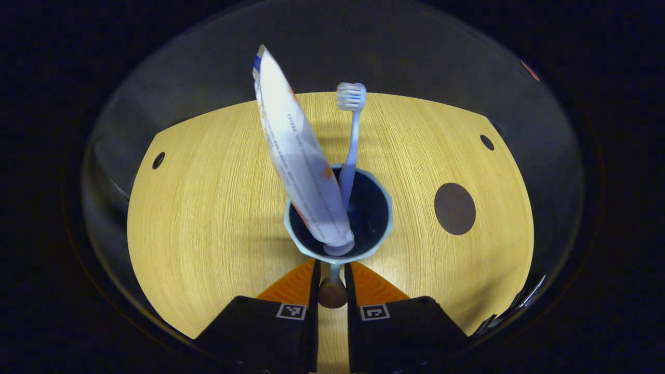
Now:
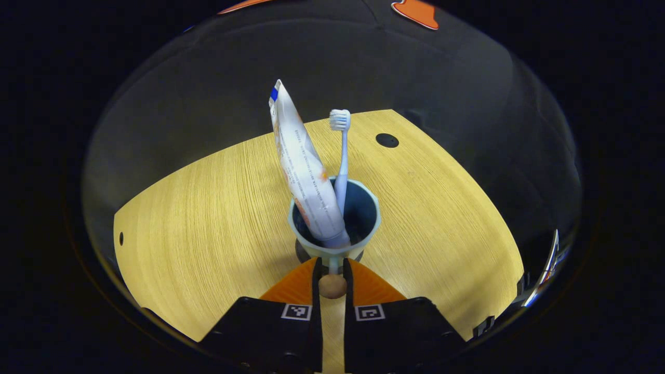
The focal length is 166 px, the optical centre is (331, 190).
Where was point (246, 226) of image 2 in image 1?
hidden
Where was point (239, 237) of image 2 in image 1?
[267, 159]
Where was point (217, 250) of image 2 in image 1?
[239, 167]
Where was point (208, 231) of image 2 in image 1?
[237, 149]
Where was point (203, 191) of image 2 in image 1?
[247, 115]
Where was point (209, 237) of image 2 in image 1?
[236, 154]
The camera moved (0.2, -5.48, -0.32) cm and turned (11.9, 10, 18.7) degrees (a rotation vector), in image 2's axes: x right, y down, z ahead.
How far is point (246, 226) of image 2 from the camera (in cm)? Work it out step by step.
Same point in image 1: hidden, so can't triangulate
Depth ≈ 26.0 cm
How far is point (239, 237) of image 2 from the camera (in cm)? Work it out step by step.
Same point in image 1: (267, 159)
Lens distortion: too large to triangulate
Depth ≈ 24.7 cm
